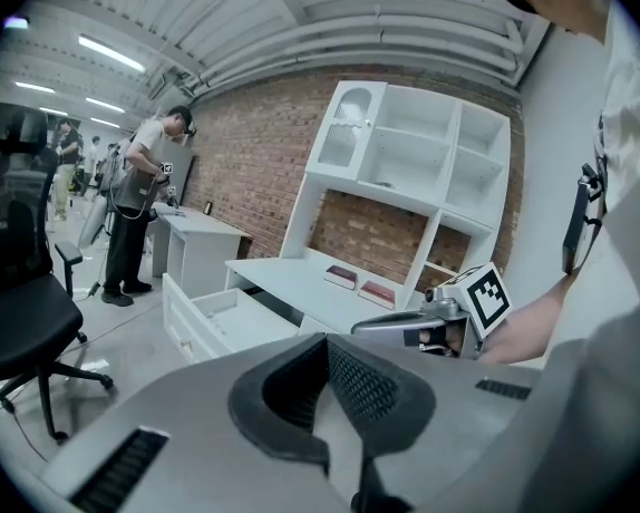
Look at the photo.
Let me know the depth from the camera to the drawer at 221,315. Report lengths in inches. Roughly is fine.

24 in

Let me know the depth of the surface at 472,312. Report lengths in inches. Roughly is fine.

5 in

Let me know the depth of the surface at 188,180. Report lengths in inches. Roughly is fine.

77 in

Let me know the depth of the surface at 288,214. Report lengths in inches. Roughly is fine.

51 in

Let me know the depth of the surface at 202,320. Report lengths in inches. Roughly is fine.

13 in

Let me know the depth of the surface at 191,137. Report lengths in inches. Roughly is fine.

78 in

